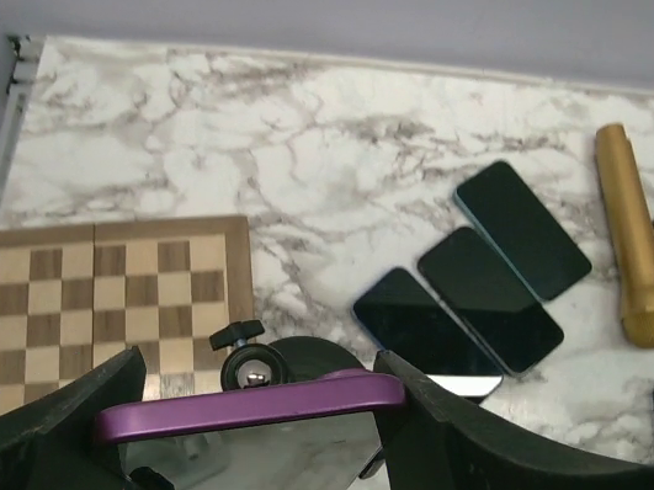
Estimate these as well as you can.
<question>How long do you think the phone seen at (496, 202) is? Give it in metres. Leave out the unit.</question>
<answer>0.143</answer>
